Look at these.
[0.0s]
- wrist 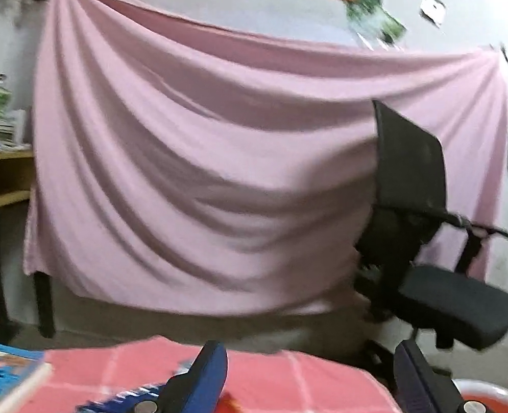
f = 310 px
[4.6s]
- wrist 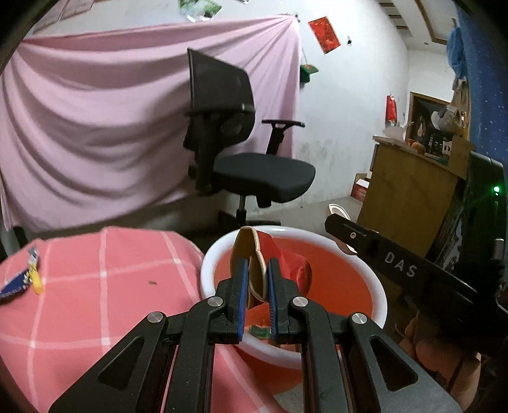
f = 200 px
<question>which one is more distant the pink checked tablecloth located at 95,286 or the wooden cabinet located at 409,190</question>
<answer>the wooden cabinet</answer>
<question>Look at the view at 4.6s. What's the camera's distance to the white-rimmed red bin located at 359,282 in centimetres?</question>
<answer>28.3 cm</answer>
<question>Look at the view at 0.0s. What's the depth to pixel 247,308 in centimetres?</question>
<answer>101.5 cm</answer>
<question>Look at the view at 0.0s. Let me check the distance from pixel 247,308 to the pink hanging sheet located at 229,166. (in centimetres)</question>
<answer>46.8 cm</answer>
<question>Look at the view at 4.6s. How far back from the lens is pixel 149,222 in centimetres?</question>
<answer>97.2 cm</answer>
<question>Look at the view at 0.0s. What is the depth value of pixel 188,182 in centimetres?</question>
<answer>94.3 cm</answer>
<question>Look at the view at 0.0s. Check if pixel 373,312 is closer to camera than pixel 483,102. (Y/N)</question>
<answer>Y</answer>
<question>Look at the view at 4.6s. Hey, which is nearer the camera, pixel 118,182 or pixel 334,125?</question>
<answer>pixel 118,182</answer>
